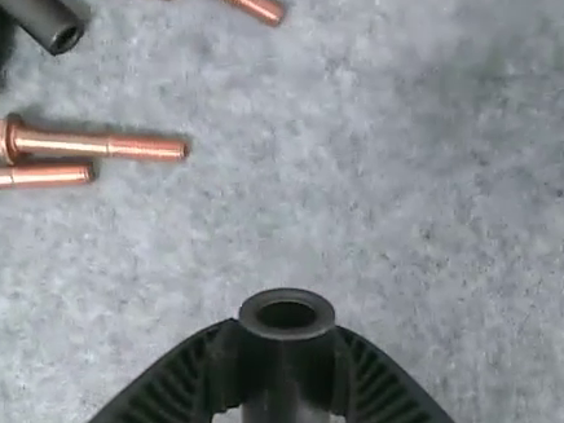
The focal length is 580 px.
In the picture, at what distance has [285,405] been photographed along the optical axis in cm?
11.9

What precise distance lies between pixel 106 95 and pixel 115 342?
104 mm

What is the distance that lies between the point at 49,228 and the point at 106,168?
3.5cm

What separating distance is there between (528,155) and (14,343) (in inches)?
9.17

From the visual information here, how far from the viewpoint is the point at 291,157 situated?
244mm

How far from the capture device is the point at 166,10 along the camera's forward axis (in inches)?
9.48

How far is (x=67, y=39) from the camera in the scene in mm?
240

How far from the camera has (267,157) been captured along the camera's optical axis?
0.803 ft

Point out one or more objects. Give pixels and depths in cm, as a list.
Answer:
- black sleeve (282, 387): 11.7 cm

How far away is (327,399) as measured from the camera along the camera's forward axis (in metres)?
0.122

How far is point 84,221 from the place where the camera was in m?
0.251

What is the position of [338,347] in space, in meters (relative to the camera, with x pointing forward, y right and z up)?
(0.120, 0.012, -0.028)

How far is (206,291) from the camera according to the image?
0.252m

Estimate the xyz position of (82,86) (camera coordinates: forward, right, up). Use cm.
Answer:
(24.6, -8.1, 5.0)

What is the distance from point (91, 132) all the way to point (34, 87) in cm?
2.8
